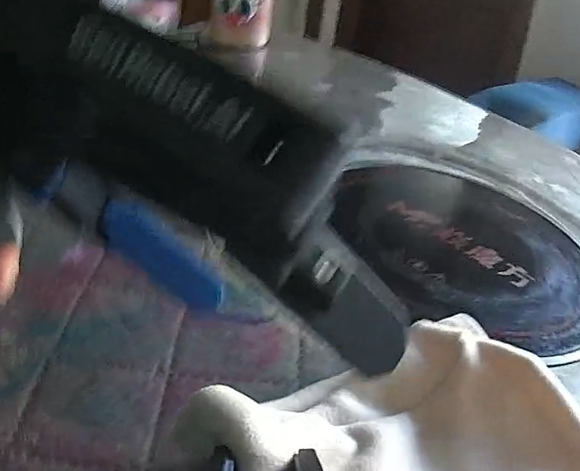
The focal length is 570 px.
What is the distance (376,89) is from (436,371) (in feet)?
1.63

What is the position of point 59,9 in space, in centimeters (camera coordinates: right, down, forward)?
(-4.1, -4.3, 9.2)

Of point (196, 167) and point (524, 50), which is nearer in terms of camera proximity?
point (196, 167)

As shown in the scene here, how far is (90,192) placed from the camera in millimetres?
201

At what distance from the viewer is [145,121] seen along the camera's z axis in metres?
0.09

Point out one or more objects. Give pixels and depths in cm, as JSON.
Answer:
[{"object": "cream garment", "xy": [483, 407], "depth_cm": 19.9}]

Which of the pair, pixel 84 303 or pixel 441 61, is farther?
pixel 441 61

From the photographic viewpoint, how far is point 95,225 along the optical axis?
206 millimetres

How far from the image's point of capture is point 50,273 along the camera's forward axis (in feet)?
0.90

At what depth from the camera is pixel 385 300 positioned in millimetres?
143

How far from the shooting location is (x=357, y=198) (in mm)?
405

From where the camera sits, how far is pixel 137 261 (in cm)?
21.2

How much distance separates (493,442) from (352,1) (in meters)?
2.52

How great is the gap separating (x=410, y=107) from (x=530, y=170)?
0.518 feet

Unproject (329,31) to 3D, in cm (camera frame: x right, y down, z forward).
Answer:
(18.5, -94.5, 250.6)

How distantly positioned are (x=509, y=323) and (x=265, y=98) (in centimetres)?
25.9

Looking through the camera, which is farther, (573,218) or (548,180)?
(548,180)

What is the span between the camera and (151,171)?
97 millimetres
